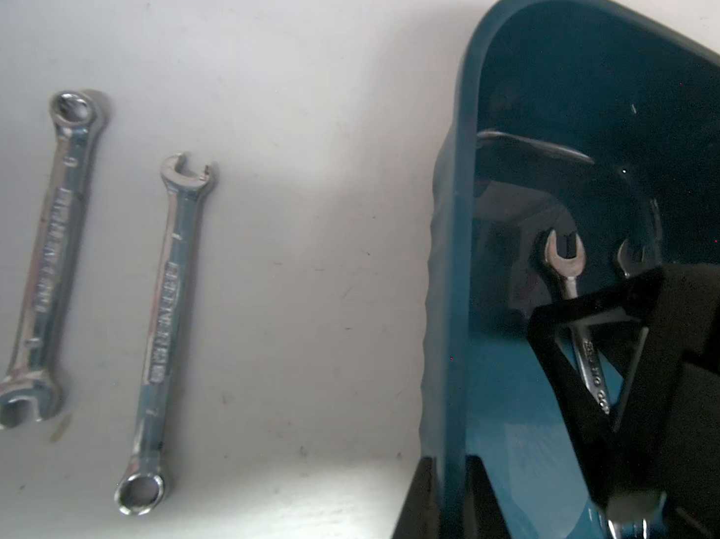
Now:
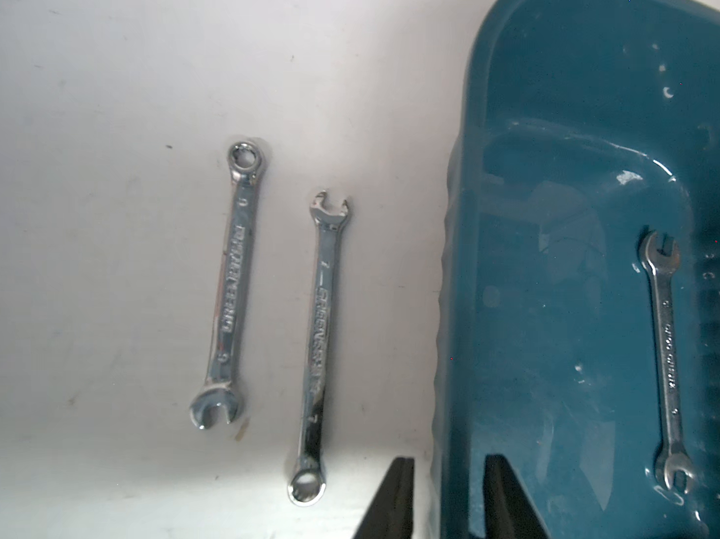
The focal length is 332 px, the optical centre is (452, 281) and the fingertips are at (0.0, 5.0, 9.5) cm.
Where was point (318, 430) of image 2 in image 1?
[161, 426]
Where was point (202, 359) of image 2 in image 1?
[6, 345]
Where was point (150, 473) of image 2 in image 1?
out of view
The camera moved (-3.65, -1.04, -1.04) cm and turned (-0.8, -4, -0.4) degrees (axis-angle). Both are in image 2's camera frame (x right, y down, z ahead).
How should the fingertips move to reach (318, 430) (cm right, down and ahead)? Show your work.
In image 1: (161, 426)
Lens distortion: small
With the camera's turn undone = (161, 426) rotated by (0.8, 4, 0.4) degrees = (200, 411)
Shift in x = 200 - 318 = -118 px
Pixels from centre = 200 - 452 = -252 px
Depth = (focal length · move right - pixels from centre · move ahead) / shift = (332 · (-3.65) - (-252) · (-1.04)) / (-118) = (-1211.8 - 262.08) / (-118) = -1473.88 / (-118) = 12.5 cm
Right of the camera ≈ -5.1 cm
Down from the camera ≈ 5.3 cm
Offset = (right, down, depth) - fingertips = (-5.1, 5.3, 12.5) - (0.0, 5.0, 9.5) = (-5.1, 0.3, 3.0) cm
Between the fingers? no
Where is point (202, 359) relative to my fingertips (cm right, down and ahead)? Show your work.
In image 1: (6, 345)
Lens distortion: small
With the camera's turn undone = (6, 345) rotated by (0.8, 4, 0.4) degrees = (66, 332)
Shift in x = 66 - 202 = -136 px
Pixels from centre = 66 - 452 = -386 px
Depth = (focal length · move right - pixels from centre · move ahead) / shift = (332 · (-3.65) - (-386) · (-1.04)) / (-136) = (-1211.8 - 401.44) / (-136) = -1613.24 / (-136) = 11.9 cm
Right of the camera ≈ -9.0 cm
Down from the camera ≈ 2.6 cm
Offset = (right, down, depth) - fingertips = (-9.0, 2.6, 11.9) - (0.0, 5.0, 9.5) = (-9.0, -2.4, 2.4) cm
Between the fingers? no
